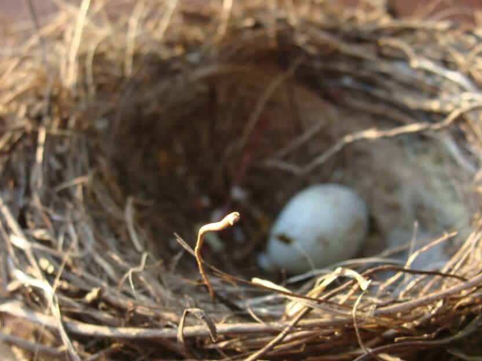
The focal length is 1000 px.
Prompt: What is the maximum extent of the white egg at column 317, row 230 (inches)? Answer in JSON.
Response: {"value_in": 0.9}

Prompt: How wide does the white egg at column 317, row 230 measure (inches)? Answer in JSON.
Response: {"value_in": 0.6}

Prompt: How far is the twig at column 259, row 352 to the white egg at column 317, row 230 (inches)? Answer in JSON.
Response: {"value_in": 1.9}

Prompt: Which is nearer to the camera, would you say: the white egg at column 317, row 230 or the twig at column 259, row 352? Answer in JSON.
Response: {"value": "twig"}

